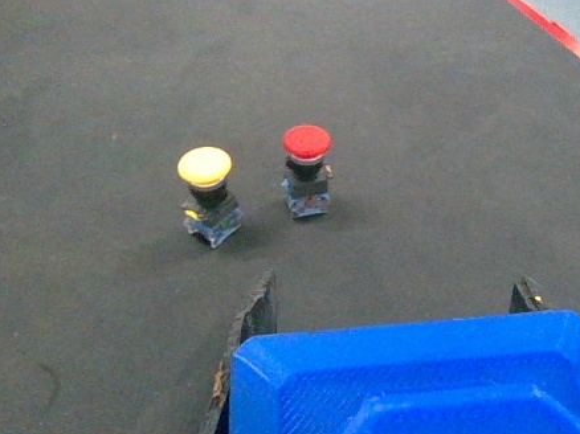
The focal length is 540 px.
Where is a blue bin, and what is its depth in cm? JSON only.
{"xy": [497, 398], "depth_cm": 6.1}
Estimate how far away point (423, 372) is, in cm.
6.3
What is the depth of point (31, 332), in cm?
37.5
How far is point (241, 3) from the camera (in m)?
0.840
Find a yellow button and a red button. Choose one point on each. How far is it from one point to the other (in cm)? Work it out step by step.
Yellow button: at (205, 167), depth ≈ 40.3 cm
Red button: at (305, 142), depth ≈ 43.2 cm
Gap across the image ≈ 7.5 cm
Depth gap = 43.2 - 40.3 = 2.9 cm
Distance = sqrt(gap across the image^2 + depth gap^2) = sqrt(7.5^2 + 2.9^2) = 8.0 cm
